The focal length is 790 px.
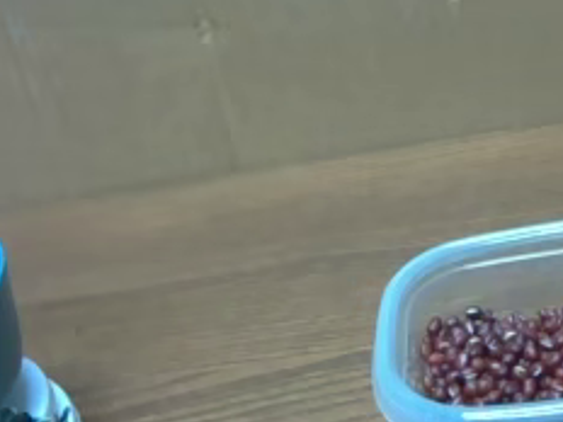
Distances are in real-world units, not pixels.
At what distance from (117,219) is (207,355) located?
22.1cm

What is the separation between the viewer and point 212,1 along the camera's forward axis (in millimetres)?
606

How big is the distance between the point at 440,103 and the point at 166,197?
227 millimetres

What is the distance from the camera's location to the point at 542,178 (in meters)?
0.521

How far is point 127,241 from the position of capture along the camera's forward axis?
60.2 centimetres

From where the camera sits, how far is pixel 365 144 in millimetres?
638

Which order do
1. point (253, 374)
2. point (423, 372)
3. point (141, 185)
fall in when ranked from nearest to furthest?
point (423, 372) < point (253, 374) < point (141, 185)

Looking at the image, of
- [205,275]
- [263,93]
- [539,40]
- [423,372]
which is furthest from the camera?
[263,93]

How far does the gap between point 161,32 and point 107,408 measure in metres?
0.304

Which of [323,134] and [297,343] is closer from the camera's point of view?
[297,343]

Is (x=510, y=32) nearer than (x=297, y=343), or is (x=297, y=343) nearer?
(x=297, y=343)

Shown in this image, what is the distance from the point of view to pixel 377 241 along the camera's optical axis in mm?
507

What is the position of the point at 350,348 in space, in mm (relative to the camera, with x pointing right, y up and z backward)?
(37, -71, -418)

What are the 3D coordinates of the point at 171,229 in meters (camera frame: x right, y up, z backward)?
(-0.076, -0.012, -0.599)

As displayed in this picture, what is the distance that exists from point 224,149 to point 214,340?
23.4cm

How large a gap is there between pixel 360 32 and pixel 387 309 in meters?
0.333

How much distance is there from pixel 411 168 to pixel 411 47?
3.69 inches

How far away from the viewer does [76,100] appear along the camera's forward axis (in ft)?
2.177

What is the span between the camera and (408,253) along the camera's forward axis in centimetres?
48.5

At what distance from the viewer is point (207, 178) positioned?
66.5 cm

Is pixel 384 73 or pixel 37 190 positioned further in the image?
pixel 37 190

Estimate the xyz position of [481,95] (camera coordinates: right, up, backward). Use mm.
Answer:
(156, 91, -601)

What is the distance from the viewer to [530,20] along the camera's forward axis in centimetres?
56.7
